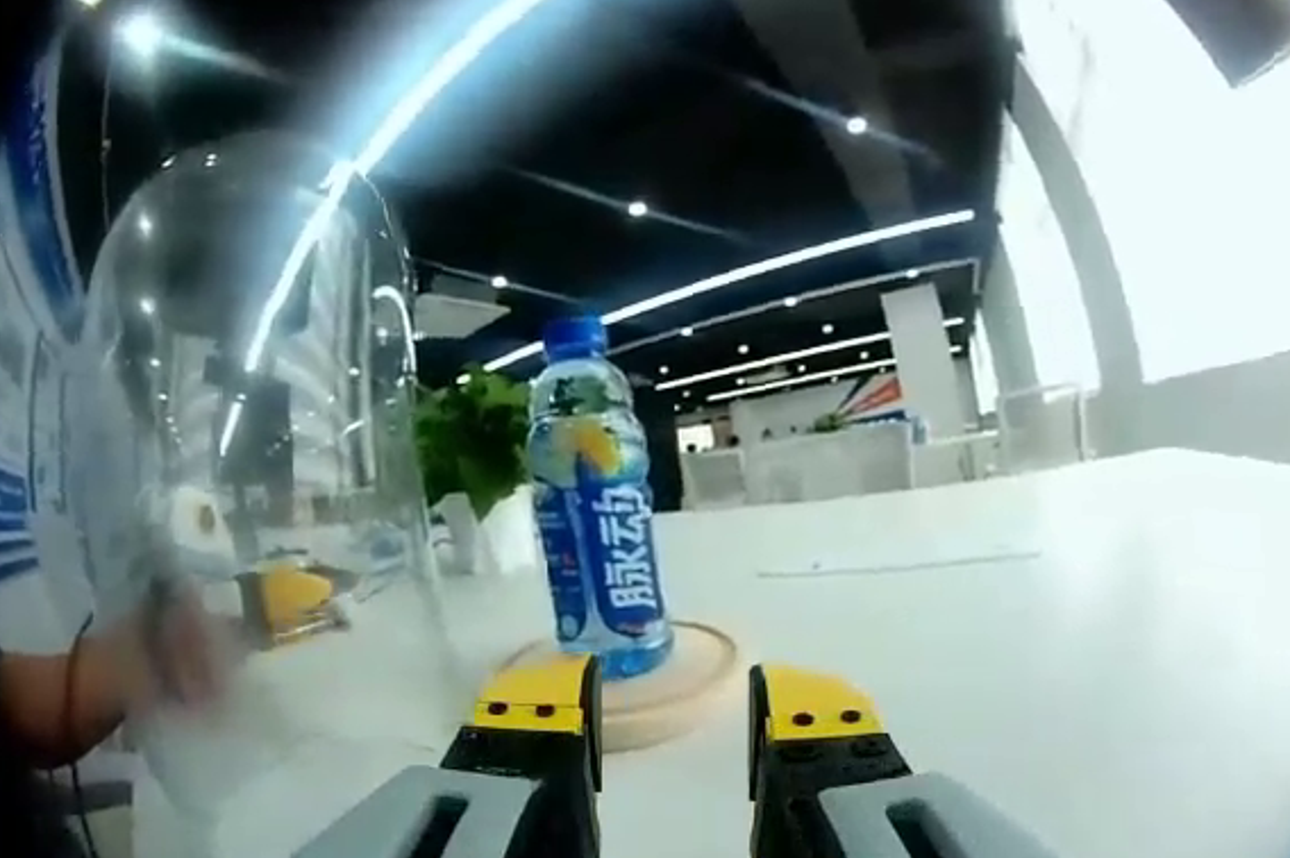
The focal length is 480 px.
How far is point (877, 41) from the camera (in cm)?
183.4
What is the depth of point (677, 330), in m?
5.23
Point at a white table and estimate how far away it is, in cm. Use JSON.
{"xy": [1066, 620], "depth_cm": 20.0}
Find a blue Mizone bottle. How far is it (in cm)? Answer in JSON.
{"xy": [596, 530], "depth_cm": 24.6}
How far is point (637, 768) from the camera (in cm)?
17.1
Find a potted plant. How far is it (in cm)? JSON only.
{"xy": [471, 439], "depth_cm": 62.8}
